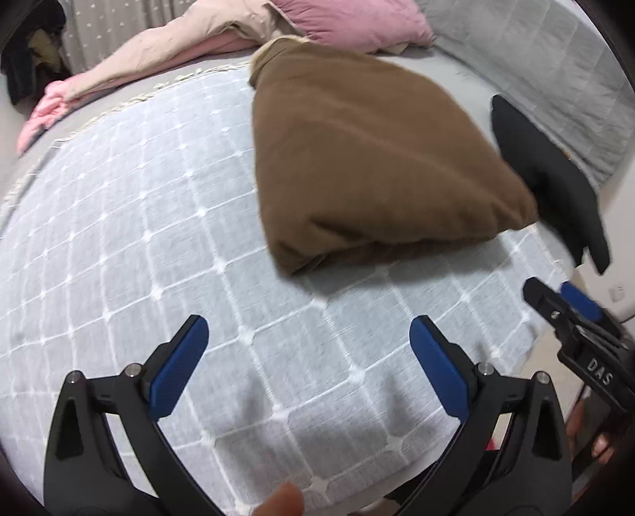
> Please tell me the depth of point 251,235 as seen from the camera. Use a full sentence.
From the viewpoint of this photo, point 251,235 is 9.4 inches away.
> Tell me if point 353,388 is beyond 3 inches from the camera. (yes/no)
yes
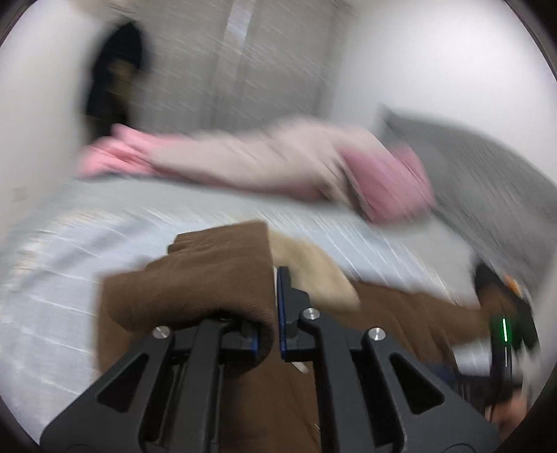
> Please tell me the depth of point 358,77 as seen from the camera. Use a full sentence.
From the viewpoint of this photo, point 358,77 is 66.5 inches away.
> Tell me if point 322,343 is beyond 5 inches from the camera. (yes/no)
no
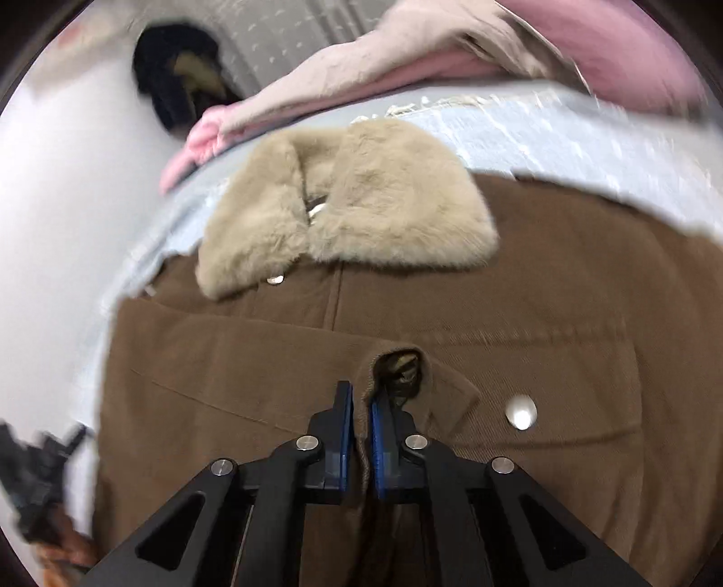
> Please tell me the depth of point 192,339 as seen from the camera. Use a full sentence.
From the viewpoint of this photo, point 192,339 is 7.0 inches away.
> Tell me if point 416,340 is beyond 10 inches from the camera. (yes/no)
no
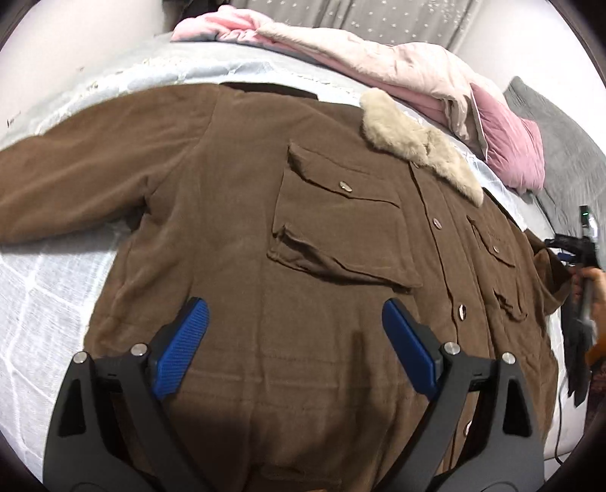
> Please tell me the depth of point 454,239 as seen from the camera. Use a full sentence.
From the viewpoint of this photo, point 454,239 is 8.7 inches away.
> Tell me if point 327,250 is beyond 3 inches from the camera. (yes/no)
yes
